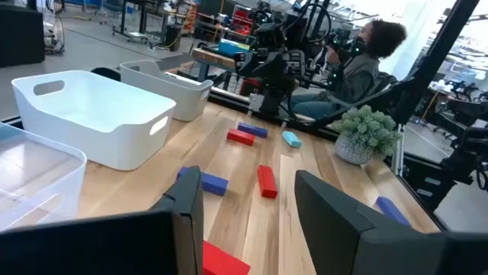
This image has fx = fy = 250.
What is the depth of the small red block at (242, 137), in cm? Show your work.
Actual size ~ 6.0 cm
Edges: (228, 132), (253, 141)
Size in the image = sqrt((253 - 228)**2 + (141 - 132)**2) = 27 px
Depth = focal length * actual size / size in the image = 250 * 6.0 / 27 = 55.6 cm
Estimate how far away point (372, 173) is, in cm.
61.1
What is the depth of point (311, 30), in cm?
57.7
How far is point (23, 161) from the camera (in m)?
0.256
